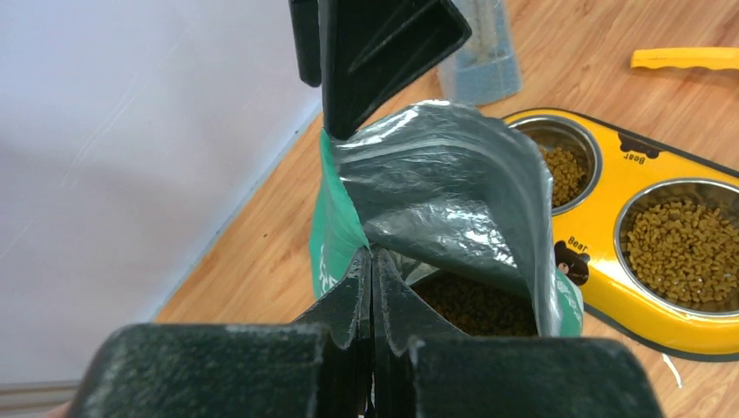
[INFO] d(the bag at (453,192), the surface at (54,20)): 17.5 in.
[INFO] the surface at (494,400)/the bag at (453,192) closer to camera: The surface at (494,400).
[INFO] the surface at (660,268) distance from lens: 15.3 in.
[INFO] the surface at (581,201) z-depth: 16.2 in.
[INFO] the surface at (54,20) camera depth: 15.0 in.
